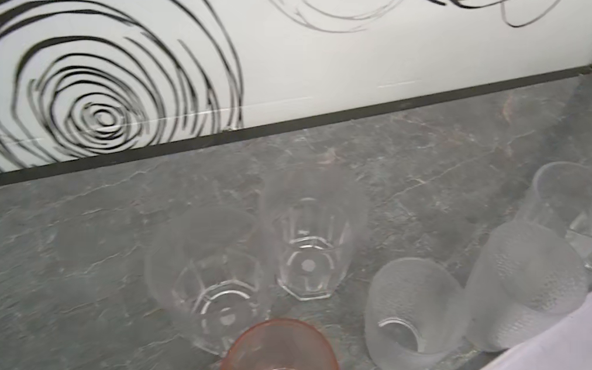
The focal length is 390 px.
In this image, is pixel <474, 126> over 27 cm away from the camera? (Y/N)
Y.
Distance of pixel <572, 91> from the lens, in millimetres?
572 mm.
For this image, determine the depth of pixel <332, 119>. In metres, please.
0.522 m.
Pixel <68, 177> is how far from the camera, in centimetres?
44.5 cm.
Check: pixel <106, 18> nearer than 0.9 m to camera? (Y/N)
Y.
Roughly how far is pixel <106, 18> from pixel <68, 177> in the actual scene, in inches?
5.9 in.
